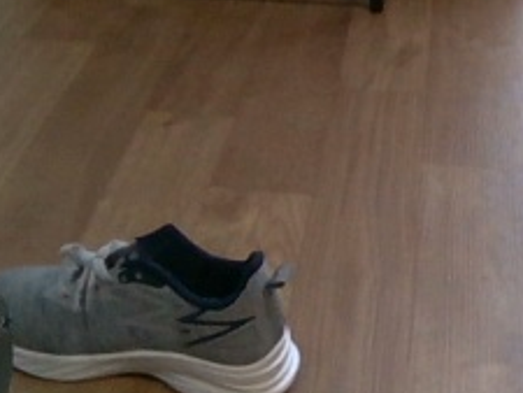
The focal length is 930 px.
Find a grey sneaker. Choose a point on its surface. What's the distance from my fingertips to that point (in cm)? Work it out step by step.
Where the fingertips would meet: at (394, 330), depth ≈ 10.0 cm
Grey sneaker: at (168, 310), depth ≈ 68.3 cm
Ahead = object depth - fingertip depth = 68.3 - 10.0 = 58.3 cm
Right of the fingertips ≈ -12.1 cm
Down from the fingertips ≈ 11.6 cm
Distance = √(ahead² + right² + down²) = √(58.3² + (-12.1)² + 11.6²) = 60.7 cm
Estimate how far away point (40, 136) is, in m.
1.016
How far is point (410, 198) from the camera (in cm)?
92.0
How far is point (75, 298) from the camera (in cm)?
70.3
